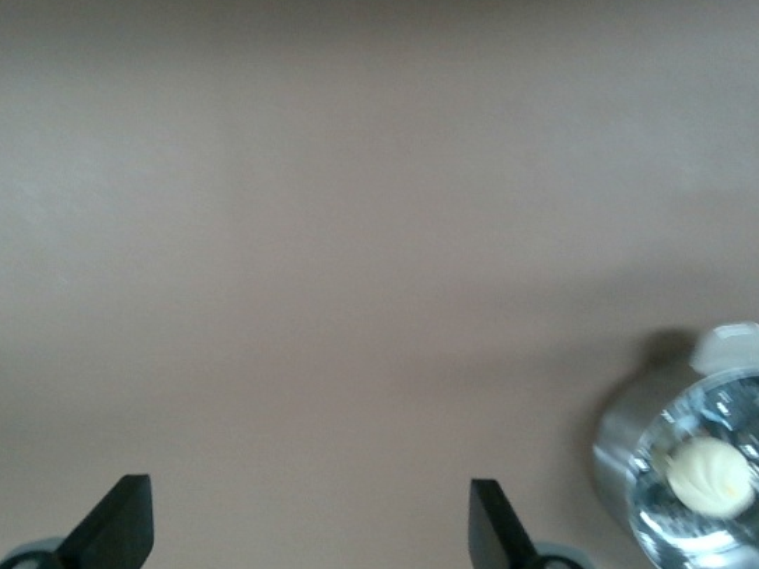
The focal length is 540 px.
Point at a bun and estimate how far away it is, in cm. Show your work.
Location: (710, 476)
Edges: (684, 504), (737, 450)
Size in the image = √((737 - 684)² + (504 - 450)²) = 76 px
Real size ≈ 7.9 cm
Distance = focal length × real size / size in the image = 540 × 7.9 / 76 = 56.1 cm
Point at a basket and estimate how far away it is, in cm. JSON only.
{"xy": [615, 459], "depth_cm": 54.6}
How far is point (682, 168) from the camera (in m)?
0.55
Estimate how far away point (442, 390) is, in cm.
58.2
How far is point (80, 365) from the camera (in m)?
0.57
